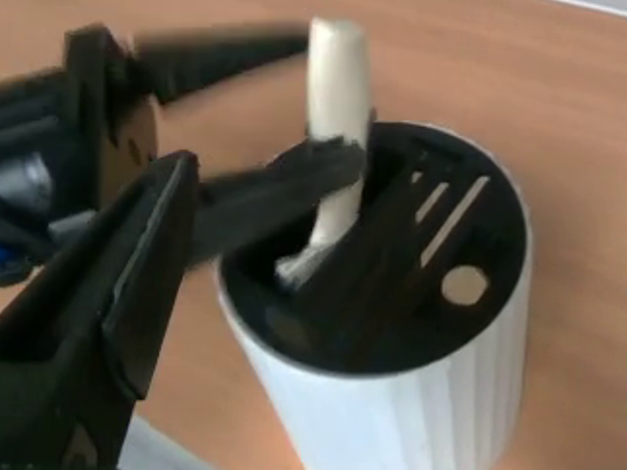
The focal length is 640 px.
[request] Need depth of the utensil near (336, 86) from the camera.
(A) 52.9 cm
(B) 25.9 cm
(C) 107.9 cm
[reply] B
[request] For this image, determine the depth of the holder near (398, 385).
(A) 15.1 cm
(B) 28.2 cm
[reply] B
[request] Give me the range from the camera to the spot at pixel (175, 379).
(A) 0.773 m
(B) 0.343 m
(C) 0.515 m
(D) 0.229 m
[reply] C
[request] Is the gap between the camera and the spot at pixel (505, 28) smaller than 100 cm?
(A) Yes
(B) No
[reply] A
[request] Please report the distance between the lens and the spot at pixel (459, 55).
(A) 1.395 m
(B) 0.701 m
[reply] B
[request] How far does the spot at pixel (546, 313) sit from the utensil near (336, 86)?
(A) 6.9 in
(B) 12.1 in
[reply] B
